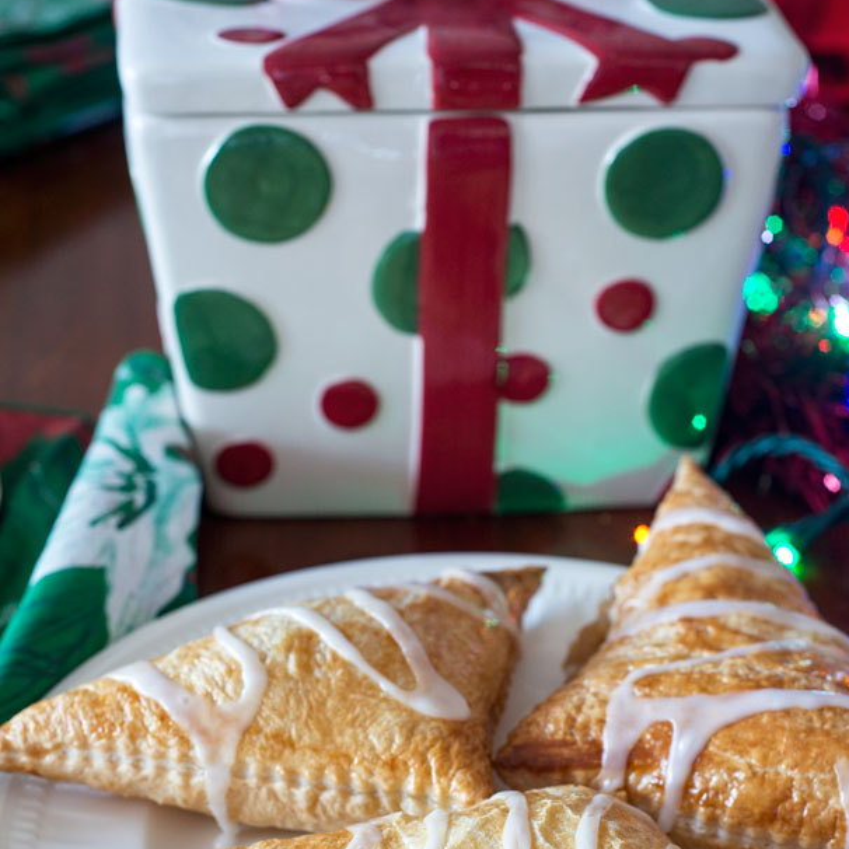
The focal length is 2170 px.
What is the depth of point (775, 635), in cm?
52.0
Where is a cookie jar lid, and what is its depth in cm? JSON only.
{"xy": [442, 7], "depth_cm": 56.5}
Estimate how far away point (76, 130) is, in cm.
79.2
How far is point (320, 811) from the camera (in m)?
0.495
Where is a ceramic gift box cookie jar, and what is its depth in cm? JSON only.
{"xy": [447, 192], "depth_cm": 56.0}
